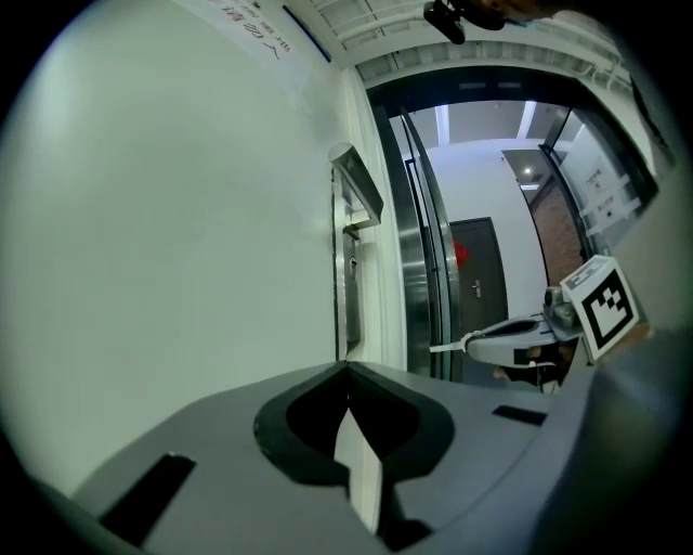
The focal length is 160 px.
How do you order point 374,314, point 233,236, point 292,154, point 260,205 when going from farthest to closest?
point 374,314
point 292,154
point 260,205
point 233,236

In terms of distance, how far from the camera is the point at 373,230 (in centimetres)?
29.3

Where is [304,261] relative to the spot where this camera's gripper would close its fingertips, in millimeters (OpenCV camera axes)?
(-51, -71, 57)

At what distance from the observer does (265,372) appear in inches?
4.26

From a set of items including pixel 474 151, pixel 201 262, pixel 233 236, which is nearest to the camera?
pixel 201 262

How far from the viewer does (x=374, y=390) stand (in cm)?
7.3

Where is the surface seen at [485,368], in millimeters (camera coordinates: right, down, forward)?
(2039, 1311, 1775)

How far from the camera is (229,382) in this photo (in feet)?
0.264

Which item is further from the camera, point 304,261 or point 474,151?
point 474,151

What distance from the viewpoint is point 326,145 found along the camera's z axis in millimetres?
234

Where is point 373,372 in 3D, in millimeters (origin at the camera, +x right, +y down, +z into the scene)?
(16, 54, 86)

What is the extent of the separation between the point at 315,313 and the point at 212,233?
0.396ft

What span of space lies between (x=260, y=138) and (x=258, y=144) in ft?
0.033

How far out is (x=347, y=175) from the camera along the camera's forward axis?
143mm

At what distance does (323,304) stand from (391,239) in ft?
0.752

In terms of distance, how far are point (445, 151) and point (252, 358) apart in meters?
4.777

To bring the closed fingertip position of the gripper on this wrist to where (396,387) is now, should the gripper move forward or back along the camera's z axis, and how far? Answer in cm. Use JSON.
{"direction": "back", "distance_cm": 4.3}

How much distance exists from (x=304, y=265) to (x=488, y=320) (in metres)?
3.493

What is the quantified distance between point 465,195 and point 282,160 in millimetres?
3909

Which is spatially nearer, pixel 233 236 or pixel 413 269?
pixel 233 236

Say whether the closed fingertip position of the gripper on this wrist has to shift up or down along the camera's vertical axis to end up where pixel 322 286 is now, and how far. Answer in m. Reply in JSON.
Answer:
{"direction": "up", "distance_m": 0.044}

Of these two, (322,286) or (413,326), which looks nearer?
(322,286)

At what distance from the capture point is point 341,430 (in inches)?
6.73

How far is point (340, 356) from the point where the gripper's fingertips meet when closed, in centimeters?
9.4

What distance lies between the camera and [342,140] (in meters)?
0.301

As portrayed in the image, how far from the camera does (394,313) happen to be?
30.7cm

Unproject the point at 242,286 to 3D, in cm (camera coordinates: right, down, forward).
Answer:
(-7.3, 0.6, 10.4)
